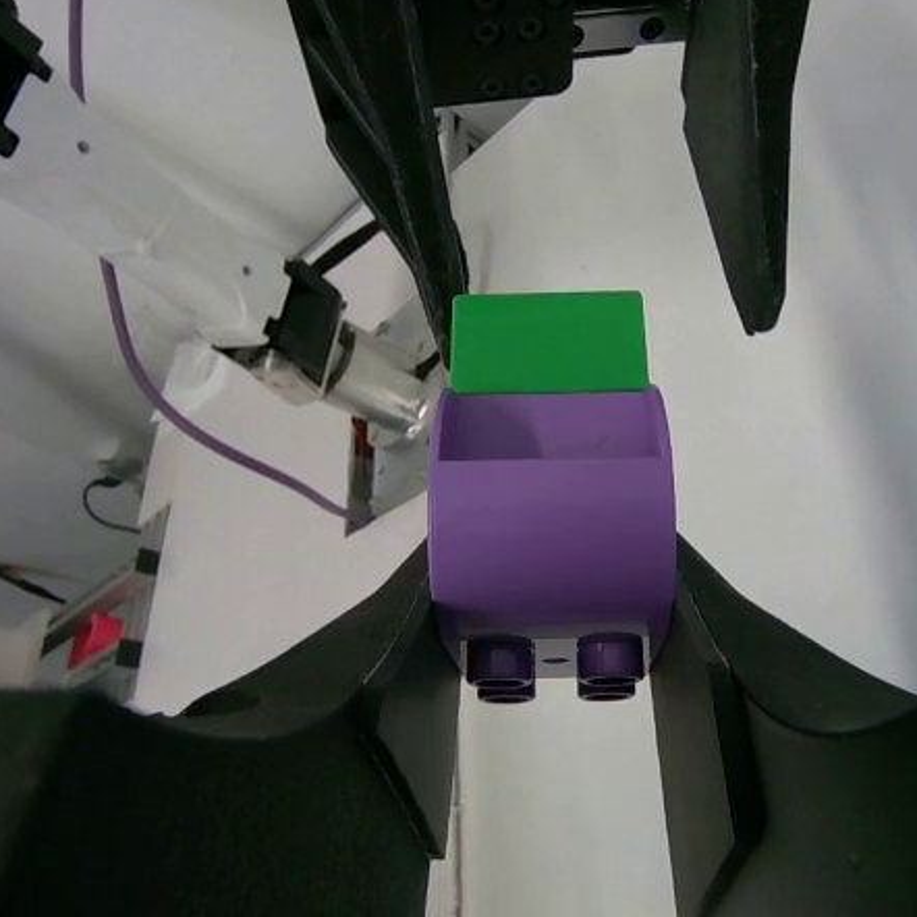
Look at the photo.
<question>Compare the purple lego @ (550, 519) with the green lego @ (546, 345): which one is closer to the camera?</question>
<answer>The purple lego</answer>
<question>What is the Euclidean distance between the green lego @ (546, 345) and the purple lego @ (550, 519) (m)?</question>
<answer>0.037 metres</answer>
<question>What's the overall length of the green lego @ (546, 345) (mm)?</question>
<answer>31 millimetres</answer>
